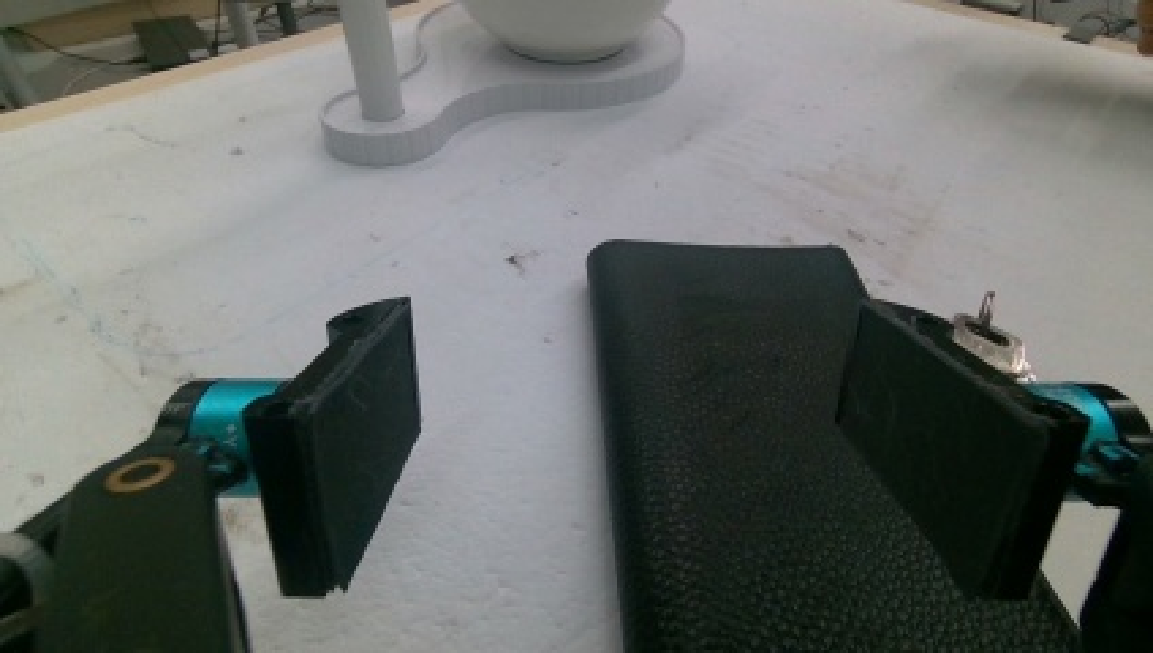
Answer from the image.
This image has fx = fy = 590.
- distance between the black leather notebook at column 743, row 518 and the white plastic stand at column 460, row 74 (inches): 10.8
